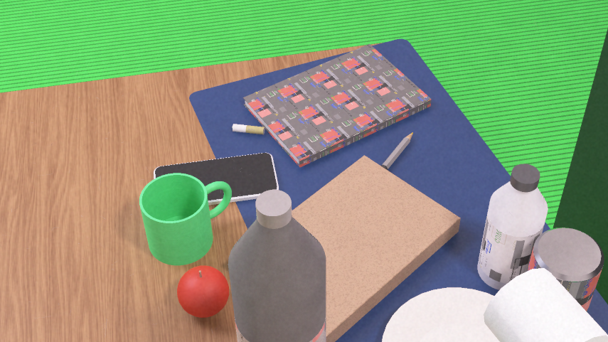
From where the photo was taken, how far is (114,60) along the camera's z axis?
245.2 centimetres

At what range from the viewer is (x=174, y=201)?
1.143 metres

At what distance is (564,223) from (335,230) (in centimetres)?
81.9

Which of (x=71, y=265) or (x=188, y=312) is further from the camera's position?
(x=71, y=265)

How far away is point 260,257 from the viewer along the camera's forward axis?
0.779 m

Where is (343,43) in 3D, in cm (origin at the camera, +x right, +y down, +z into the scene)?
(10.6, -34.8, 248.8)

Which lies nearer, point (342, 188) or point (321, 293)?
point (321, 293)

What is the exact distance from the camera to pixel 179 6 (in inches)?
103.12

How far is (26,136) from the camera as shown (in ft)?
4.186

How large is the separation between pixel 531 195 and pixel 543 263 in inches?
2.92

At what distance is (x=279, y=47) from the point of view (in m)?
2.478

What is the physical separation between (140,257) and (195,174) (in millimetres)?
144

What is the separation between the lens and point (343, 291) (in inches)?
41.27

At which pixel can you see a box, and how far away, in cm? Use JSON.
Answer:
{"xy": [370, 237], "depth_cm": 110.2}

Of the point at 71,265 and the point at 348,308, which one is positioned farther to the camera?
the point at 71,265

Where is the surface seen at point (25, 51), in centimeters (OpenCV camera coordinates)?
(-75.9, -32.5, 248.7)

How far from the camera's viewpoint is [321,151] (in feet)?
4.031

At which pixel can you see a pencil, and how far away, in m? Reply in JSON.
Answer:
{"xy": [397, 151], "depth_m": 1.228}

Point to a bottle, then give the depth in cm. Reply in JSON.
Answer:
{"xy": [278, 282], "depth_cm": 78.3}

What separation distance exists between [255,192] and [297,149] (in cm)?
9.0

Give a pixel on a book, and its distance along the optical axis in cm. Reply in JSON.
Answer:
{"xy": [336, 104], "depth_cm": 129.1}
